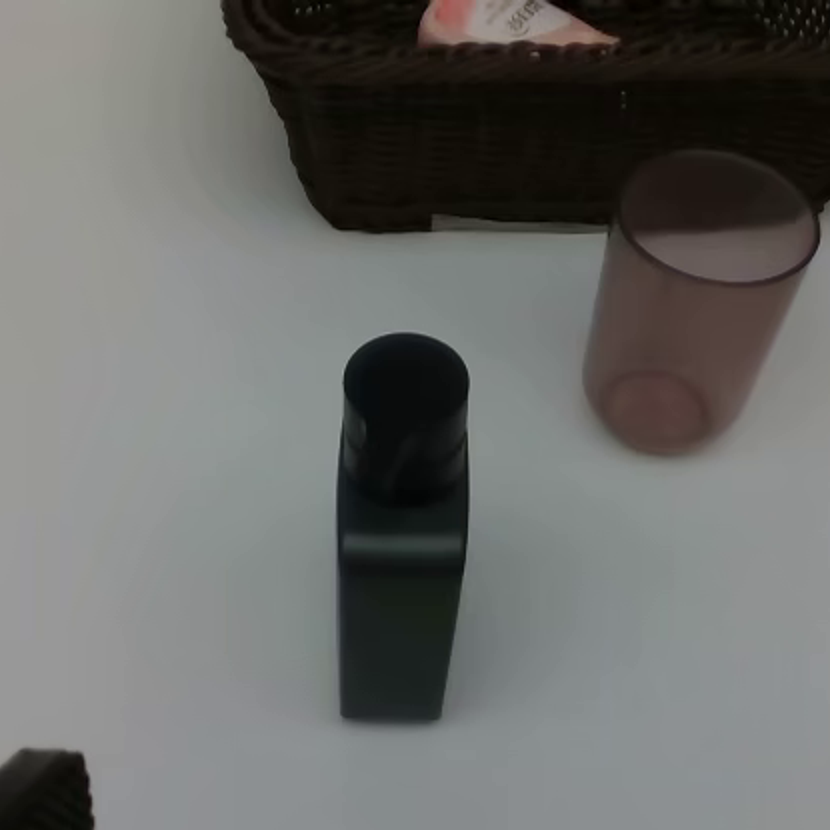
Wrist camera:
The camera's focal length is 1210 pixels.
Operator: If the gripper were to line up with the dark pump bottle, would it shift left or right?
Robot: left
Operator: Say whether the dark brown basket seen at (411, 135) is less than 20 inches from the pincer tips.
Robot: Yes
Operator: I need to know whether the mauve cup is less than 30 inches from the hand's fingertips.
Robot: Yes
